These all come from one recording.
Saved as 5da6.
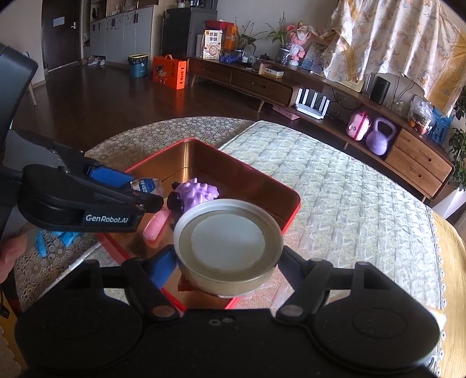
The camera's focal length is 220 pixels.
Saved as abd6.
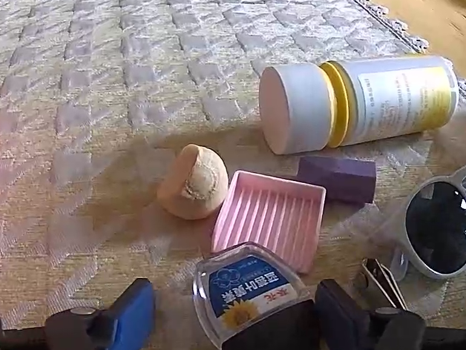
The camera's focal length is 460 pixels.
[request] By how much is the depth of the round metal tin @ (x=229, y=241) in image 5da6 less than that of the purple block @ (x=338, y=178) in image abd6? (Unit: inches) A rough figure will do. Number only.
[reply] 3
